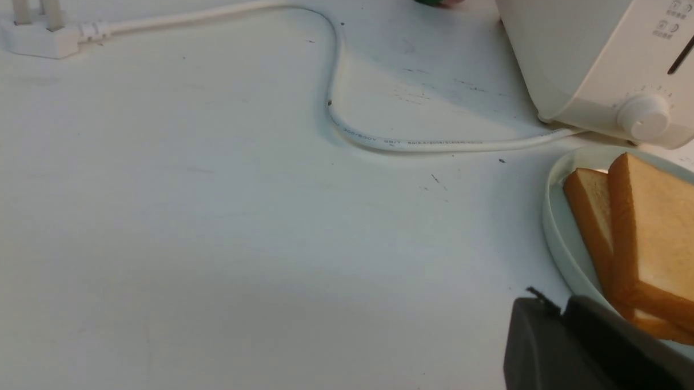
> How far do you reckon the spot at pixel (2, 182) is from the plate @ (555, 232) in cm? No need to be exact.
26
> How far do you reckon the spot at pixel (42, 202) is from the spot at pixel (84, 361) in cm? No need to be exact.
7
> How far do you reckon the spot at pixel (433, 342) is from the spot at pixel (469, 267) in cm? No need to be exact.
5
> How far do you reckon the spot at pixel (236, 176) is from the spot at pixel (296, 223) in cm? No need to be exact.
4
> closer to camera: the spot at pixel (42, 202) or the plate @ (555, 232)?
spot at pixel (42, 202)
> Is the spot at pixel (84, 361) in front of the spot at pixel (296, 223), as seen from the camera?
yes
